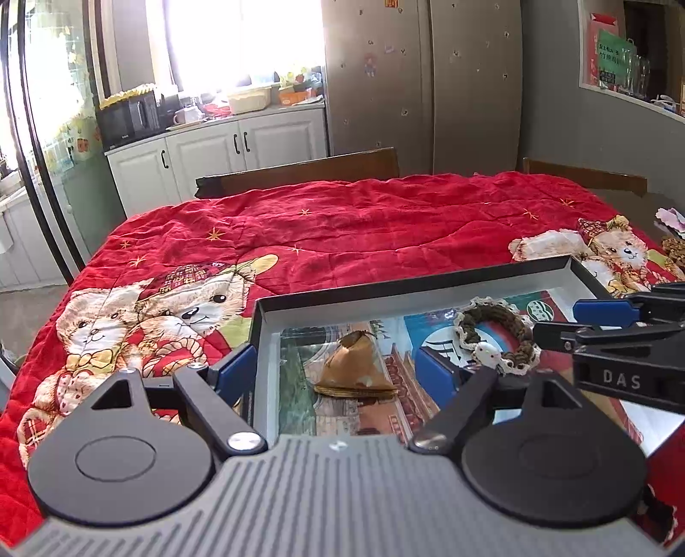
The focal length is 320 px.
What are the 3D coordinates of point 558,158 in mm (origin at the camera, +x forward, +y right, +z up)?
(1088, 959, 497)

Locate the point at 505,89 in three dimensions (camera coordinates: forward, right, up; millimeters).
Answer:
(1130, 754, 829)

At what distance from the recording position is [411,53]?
1048 mm

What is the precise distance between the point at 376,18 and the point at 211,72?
1.261m

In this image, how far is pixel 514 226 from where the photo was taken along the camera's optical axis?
0.395m

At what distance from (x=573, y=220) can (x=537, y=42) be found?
1238 millimetres

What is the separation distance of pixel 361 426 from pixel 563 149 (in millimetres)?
1419

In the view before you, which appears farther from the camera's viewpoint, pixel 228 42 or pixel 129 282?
pixel 228 42

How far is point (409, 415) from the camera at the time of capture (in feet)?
0.645

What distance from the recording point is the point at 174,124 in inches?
60.86

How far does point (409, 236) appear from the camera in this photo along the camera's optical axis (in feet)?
1.263

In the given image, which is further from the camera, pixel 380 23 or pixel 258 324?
pixel 380 23

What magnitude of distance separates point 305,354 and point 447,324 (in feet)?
0.397

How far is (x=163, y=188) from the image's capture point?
5.381 ft

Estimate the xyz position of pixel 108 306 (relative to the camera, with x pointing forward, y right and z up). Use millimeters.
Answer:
(316, -284, -41)

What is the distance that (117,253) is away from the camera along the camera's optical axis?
416 mm

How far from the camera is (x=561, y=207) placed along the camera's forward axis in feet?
1.405

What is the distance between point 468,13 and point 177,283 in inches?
57.18

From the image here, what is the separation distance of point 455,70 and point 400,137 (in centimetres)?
40.0

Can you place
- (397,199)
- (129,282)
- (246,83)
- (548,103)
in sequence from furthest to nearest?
(246,83), (548,103), (397,199), (129,282)

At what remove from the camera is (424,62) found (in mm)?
1073

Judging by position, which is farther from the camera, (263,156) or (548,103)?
(263,156)

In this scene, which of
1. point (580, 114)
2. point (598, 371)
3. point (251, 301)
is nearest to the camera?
point (598, 371)
